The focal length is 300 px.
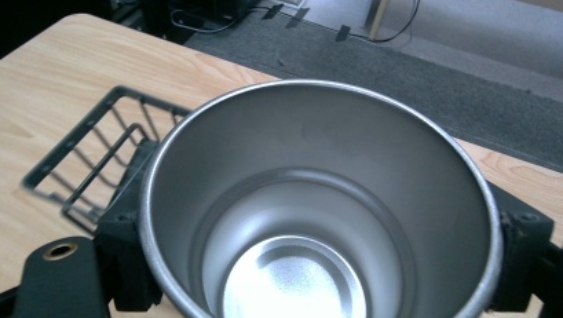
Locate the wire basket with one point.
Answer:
(86, 161)

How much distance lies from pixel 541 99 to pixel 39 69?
5.541ft

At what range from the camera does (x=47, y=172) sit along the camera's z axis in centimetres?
18.2

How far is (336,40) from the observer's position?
56.66 inches

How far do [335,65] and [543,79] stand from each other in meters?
0.942

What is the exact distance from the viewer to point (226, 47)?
138.1cm

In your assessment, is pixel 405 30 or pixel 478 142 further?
pixel 405 30

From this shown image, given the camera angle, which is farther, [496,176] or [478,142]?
[478,142]

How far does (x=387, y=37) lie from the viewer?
146.6cm

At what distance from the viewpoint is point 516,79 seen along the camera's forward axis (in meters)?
1.334

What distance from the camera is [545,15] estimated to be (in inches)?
63.24

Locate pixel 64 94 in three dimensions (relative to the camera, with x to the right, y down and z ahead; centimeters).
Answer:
(-25.6, -7.6, 34.9)

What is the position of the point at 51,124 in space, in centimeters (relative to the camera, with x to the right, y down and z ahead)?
(-25.1, -3.8, 32.5)

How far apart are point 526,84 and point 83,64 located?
1652 millimetres

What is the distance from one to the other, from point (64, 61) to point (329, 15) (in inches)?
56.43

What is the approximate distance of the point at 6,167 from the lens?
0.294 meters

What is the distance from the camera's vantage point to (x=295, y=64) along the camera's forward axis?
1.336 metres

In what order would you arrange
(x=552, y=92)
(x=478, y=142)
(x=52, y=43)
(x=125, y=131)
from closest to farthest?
(x=125, y=131), (x=52, y=43), (x=478, y=142), (x=552, y=92)

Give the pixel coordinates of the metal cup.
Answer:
(321,220)
